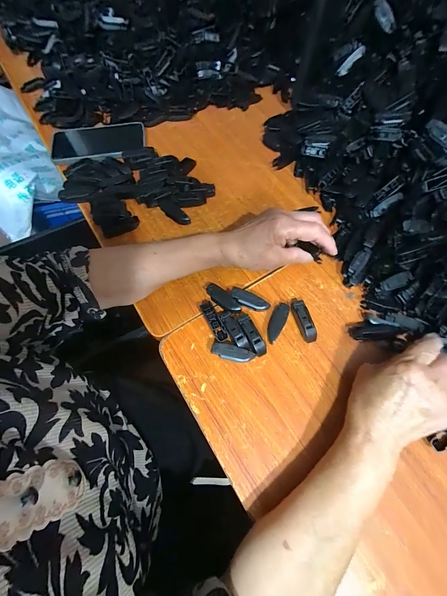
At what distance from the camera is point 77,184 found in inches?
16.65

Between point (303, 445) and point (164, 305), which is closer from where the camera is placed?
point (303, 445)

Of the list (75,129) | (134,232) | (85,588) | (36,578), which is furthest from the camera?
(75,129)

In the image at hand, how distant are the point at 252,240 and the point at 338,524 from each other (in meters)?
0.292

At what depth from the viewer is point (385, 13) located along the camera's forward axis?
1.270 ft

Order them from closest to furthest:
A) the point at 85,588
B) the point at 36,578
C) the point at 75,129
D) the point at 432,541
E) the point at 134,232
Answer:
the point at 36,578
the point at 85,588
the point at 432,541
the point at 134,232
the point at 75,129

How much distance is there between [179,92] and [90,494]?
2.070 feet

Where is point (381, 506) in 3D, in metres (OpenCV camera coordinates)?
(0.171, 0.226, 0.281)

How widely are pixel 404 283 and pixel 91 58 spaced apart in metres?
0.692

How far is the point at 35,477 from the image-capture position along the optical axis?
0.190 metres

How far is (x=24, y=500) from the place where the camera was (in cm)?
17.5

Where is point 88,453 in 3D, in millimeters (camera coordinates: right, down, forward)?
(-127, 146, 244)

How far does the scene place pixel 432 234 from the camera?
13.31 inches

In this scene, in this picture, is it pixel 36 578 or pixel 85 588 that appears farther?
pixel 85 588

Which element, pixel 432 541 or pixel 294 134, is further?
pixel 294 134

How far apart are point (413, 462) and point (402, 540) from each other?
7.6cm

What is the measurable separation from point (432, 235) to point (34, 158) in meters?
0.978

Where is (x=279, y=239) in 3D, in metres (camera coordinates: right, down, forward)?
(0.067, -0.070, 0.311)

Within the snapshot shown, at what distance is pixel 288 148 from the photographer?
0.452 m

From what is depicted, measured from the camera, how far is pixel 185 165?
17.27 inches

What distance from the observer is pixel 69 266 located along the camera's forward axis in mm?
311

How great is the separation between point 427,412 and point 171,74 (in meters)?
0.660

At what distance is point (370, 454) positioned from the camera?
251mm
